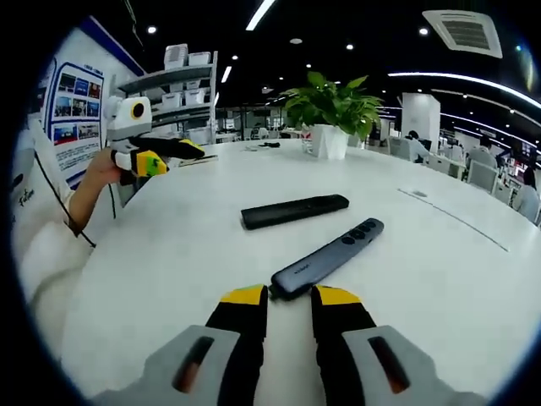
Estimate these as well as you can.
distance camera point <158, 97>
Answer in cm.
Around 247.8 centimeters.

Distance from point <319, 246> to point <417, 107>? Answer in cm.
That's roughly 628.0 centimeters.

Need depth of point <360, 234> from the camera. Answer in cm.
I'd estimate 16.7 centimeters.

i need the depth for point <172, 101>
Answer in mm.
It's roughly 1656 millimeters from the lens.

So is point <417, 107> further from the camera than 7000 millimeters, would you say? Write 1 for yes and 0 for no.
0

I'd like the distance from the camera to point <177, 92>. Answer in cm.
Looks like 163.3 centimeters.

